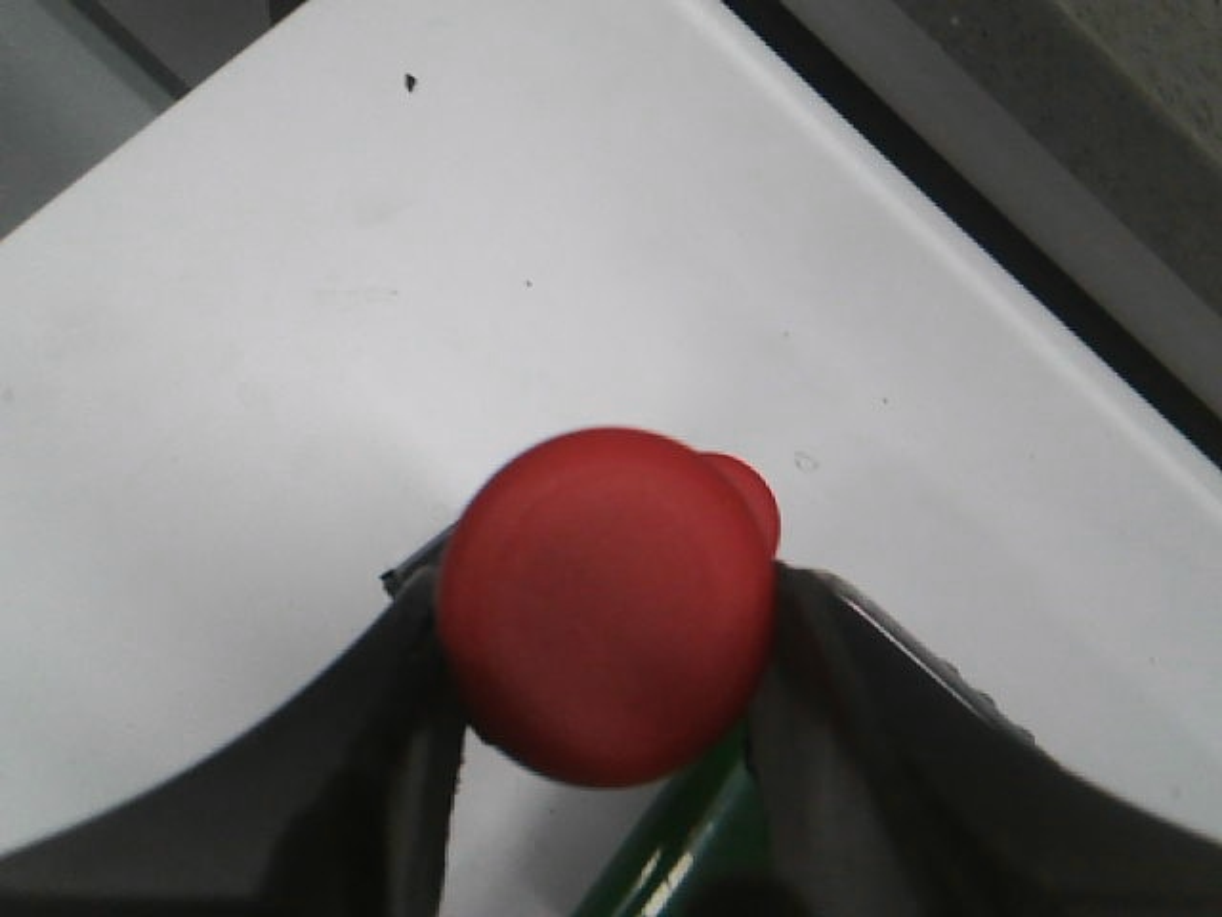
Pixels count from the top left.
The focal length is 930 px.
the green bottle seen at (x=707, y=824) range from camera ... 0.226 m
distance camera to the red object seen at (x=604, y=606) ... 0.102 m
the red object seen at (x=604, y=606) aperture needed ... 0.037 m
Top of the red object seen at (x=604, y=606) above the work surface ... 0.198 m
